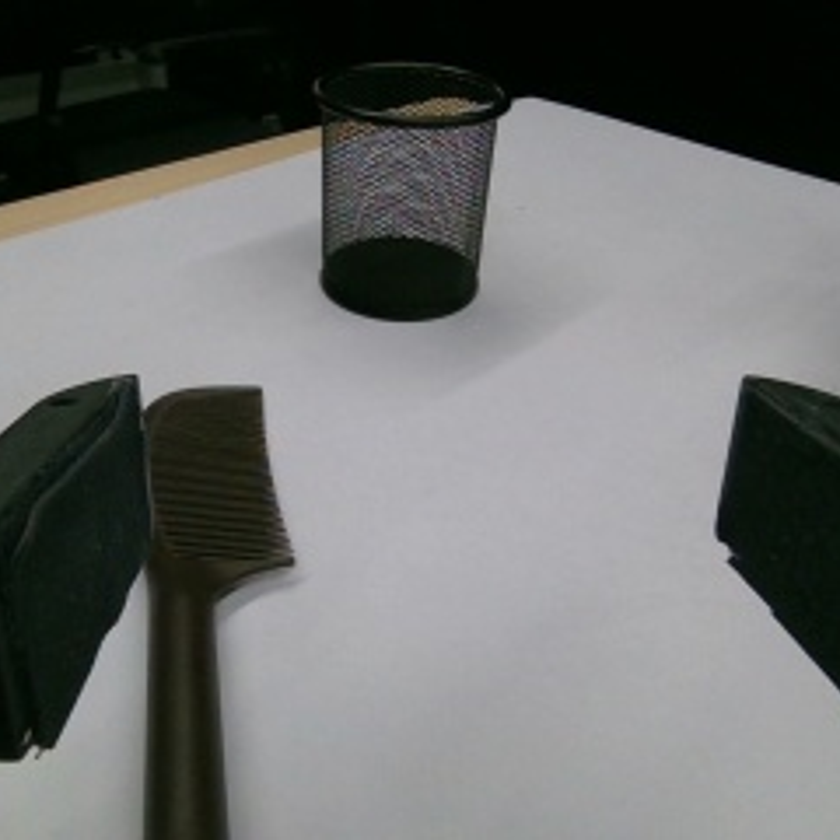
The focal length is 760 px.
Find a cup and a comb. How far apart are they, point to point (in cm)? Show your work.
Cup: pixel (407, 190), depth: about 33.3 cm
Comb: pixel (204, 526), depth: about 25.3 cm
Difference in the image plane: about 15.3 cm
Depth difference = 33.3 - 25.3 = 8.0 cm
Straight-line distance = sqrt(difference in the image plane^2 + depth difference^2) = sqrt(15.3^2 + 8.0^2) = 17.3 cm
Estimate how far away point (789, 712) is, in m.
0.21
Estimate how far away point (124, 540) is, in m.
0.09
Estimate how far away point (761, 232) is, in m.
0.48
